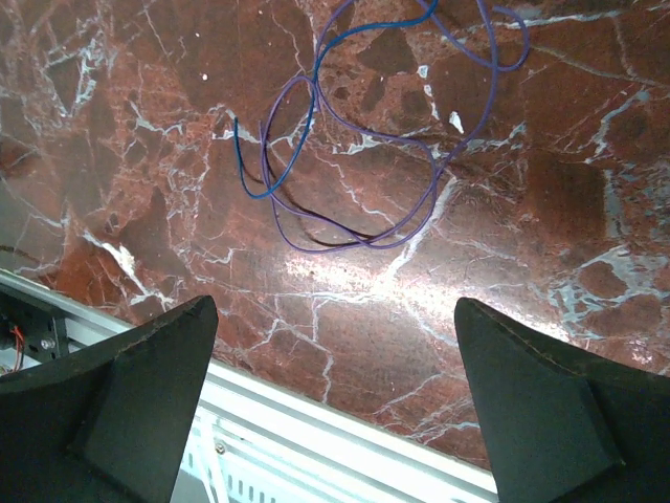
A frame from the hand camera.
the point at (228, 307)-the point at (651, 256) closer to camera: point at (651, 256)
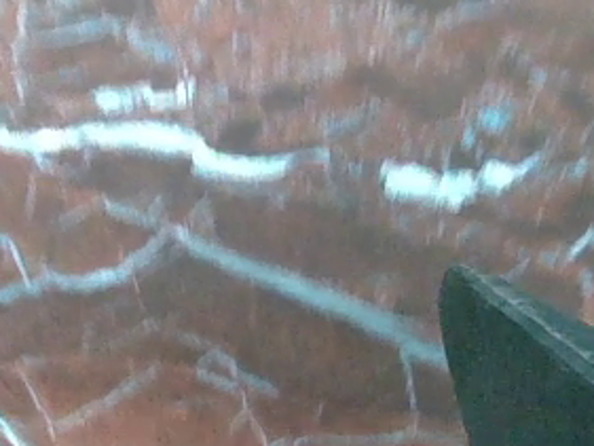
the point at (258, 94)-the point at (11, 396) closer to camera: point at (11, 396)
